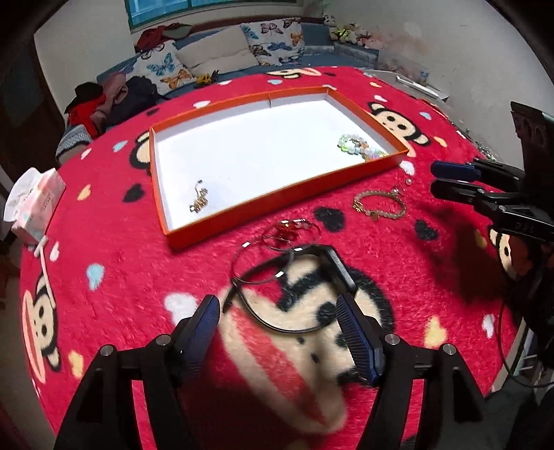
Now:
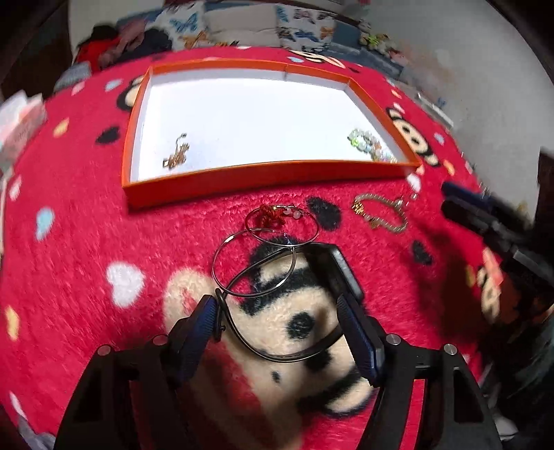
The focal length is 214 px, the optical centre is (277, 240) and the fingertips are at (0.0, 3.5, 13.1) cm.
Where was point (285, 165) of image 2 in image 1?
[290, 188]
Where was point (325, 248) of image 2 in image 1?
[322, 250]
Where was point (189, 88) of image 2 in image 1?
[190, 137]
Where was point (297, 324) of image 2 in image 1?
[324, 312]
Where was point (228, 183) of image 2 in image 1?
[248, 213]
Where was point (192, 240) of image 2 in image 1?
[228, 264]
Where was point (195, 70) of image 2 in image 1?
[190, 120]
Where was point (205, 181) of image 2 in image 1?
[229, 216]
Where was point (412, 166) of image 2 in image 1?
[401, 154]
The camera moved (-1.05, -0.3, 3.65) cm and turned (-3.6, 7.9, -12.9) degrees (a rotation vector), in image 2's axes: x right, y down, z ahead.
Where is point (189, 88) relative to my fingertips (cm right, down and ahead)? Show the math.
Same point in image 1: (190, 137)
Lens distortion: too large to triangulate
Estimated depth ~ 18.9 cm
Right of the camera ~ -10.4 cm
Down from the camera ~ -18.0 cm
From the fingertips = (right, down, depth) - fingertips = (-10.4, -18.0, 18.9) - (0.0, 3.5, 13.1) = (-10.4, -21.5, 5.8) cm
Between the fingers? no
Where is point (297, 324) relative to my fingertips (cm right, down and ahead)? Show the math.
Same point in image 1: (324, 312)
Lens distortion: small
With the camera's turn undone = (324, 312) rotated by (3.6, -7.9, 12.9) degrees = (278, 302)
Parallax in y = 302 - 324 = -22 px
Pixels from centre = 302 - 240 = 62 px
Depth = (focal length * move down - pixels from centre * move ahead) / parallax = (214 * (-0.3) - 62 * 3.65) / (-22) = (-64.2 - 226.3) / (-22) = -290.5 / (-22) = 13.2 cm
Right of the camera ~ 1.3 cm
Down from the camera ~ 5.5 cm
From the fingertips = (right, down, depth) - fingertips = (1.3, 5.5, 13.2) - (0.0, 3.5, 13.1) = (1.3, 2.0, 0.1) cm
Between the fingers? no
